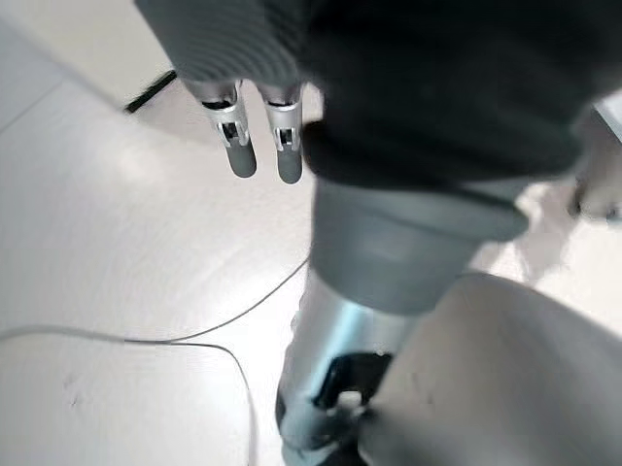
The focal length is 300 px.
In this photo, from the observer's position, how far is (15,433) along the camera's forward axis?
0.659 metres

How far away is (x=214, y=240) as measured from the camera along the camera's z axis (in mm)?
654

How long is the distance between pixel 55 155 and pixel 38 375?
47.5 centimetres

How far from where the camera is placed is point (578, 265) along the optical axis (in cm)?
65.0

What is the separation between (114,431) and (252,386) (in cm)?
31.6

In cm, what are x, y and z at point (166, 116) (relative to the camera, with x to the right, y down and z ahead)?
(-30.4, -30.5, 65.4)

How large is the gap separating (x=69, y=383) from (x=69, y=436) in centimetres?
11.8

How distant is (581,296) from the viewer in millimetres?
656

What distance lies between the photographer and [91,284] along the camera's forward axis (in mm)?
653

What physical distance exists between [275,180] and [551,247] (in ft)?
1.990

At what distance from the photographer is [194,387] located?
0.656m

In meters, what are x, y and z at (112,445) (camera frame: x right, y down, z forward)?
(-0.427, 0.410, 0.662)

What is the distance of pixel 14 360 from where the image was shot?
2.141 feet

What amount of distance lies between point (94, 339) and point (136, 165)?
38.6 cm

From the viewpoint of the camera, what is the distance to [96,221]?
65.4 centimetres

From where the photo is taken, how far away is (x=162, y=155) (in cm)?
65.6

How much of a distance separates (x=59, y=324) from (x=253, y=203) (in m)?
0.491

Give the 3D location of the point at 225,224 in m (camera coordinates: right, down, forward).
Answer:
(-0.179, -0.072, 0.655)
